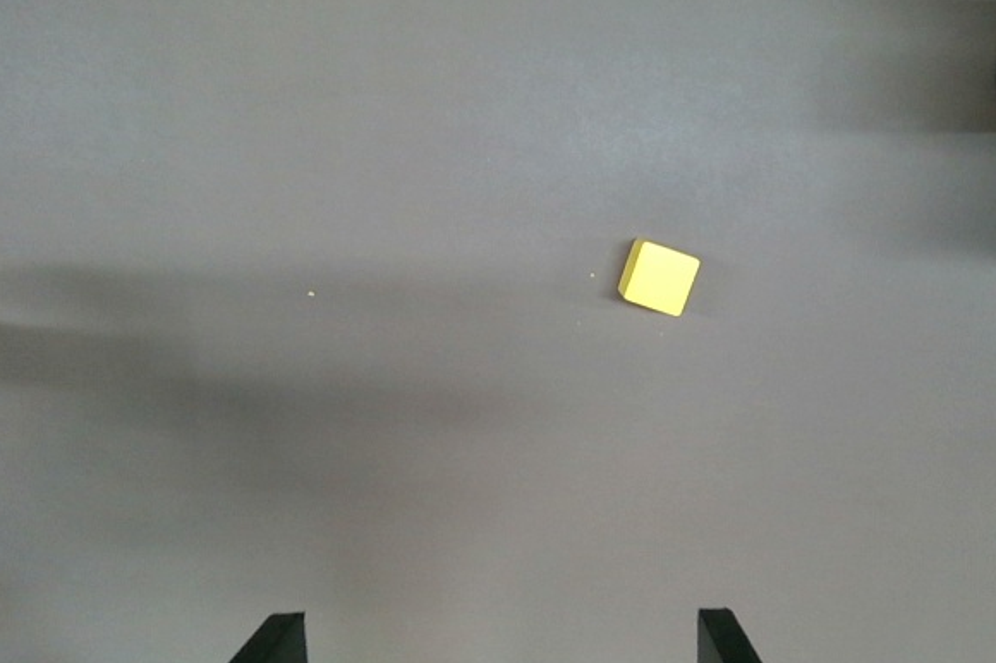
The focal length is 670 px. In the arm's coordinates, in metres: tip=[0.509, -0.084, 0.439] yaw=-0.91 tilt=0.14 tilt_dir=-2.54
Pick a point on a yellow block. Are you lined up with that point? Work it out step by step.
Yellow block: pixel (658, 275)
Spot straight below the gripper: (533, 318)
Gap right in the image ≈ 0.103 m
Gap up in the image ≈ 0.043 m
Image right, in the arm's axes = (cos(yaw), sin(yaw)) = (cos(-0.91), sin(-0.91)) = (0.614, -0.790)
Image up, in the arm's axes = (-sin(yaw), cos(yaw)) = (0.790, 0.614)
Move = gap right * image right + gap up * image up = 0.103 * (0.614, -0.790) + 0.043 * (0.790, 0.614) = (0.097, -0.055) m
Goal = tip + move = (0.509, -0.084) + (0.097, -0.055) = (0.606, -0.139) m
Length of the move = sqrt(0.097^2 + (-0.055)^2) = 0.112 m
Lined up (within 0.02 m)? 0.112 >= 0.02, so no
